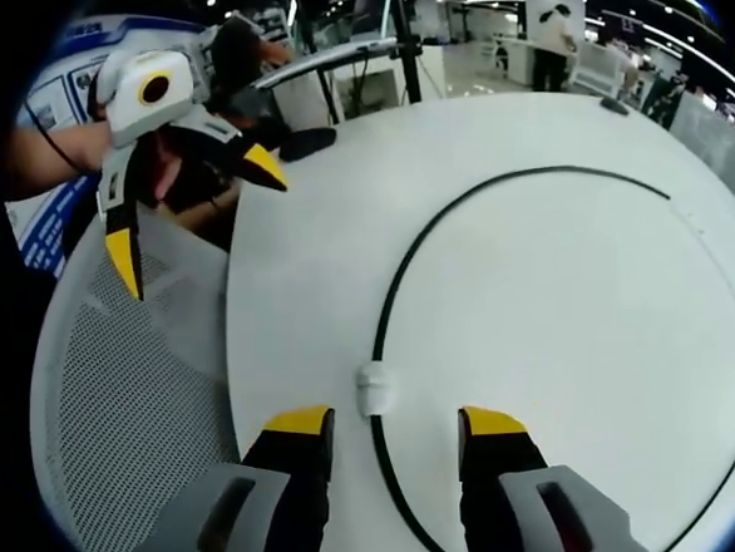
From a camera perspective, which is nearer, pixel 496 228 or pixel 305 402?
pixel 305 402

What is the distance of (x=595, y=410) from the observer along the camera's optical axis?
0.106m

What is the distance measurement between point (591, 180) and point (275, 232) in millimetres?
394

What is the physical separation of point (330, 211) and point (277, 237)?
0.064 m

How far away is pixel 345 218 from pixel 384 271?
0.272 ft

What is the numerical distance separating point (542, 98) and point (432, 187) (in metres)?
0.508

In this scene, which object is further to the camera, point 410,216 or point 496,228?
point 410,216

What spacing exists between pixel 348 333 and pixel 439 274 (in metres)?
0.083

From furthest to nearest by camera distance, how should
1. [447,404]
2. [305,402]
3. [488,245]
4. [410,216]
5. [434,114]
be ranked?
[434,114]
[410,216]
[488,245]
[305,402]
[447,404]

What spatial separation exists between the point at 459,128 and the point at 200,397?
0.473 m

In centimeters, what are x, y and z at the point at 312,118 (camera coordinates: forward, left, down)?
(144.2, 35.9, -99.2)

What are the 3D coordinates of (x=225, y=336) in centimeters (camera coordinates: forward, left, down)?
(23.3, 14.3, 5.9)

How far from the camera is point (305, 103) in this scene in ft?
4.410

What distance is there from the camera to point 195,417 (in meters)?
0.165

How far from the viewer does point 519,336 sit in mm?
154

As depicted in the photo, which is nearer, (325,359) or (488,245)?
(325,359)

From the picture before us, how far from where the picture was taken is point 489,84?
267.4 cm

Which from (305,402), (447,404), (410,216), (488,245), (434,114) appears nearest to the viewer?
(447,404)

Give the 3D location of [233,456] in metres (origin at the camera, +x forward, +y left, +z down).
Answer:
(0.161, 0.114, 0.147)

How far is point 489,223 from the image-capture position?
0.719ft

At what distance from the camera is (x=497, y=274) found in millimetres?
187

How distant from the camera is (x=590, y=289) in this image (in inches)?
6.18

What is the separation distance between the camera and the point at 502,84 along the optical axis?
8.648 ft
